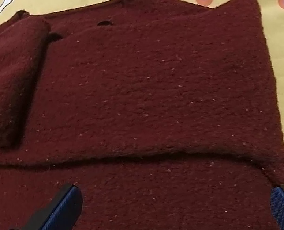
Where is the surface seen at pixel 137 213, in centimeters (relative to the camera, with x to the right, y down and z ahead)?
(-0.5, 7.4, 16.0)

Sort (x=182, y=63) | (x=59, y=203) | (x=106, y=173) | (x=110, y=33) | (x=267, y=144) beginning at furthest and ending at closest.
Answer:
(x=110, y=33)
(x=182, y=63)
(x=106, y=173)
(x=267, y=144)
(x=59, y=203)

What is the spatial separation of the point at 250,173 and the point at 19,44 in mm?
279

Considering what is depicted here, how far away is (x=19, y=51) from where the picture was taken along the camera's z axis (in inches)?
9.20

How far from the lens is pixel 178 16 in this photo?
9.38 inches

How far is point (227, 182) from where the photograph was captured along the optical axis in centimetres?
15.8

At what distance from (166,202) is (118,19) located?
20.6cm

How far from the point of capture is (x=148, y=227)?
0.154 m

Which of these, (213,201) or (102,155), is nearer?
(213,201)

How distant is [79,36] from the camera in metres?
0.240

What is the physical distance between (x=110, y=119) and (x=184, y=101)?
6.4 centimetres

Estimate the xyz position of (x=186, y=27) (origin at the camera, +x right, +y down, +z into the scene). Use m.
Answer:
(0.043, -0.090, 0.217)

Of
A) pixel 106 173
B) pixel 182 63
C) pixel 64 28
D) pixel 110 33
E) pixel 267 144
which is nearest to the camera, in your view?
pixel 267 144

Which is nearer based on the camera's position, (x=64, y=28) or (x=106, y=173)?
(x=106, y=173)

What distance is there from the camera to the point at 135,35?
0.738ft

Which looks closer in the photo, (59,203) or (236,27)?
(59,203)

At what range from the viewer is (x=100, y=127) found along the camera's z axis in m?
0.192

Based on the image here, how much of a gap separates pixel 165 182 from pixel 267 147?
84 mm

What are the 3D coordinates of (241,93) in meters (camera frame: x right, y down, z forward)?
(0.082, -0.018, 0.174)

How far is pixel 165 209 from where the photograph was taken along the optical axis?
158 millimetres

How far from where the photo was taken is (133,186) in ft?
0.560

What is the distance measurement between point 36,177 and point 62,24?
19.4 cm

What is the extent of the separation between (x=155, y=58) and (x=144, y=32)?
0.038 meters
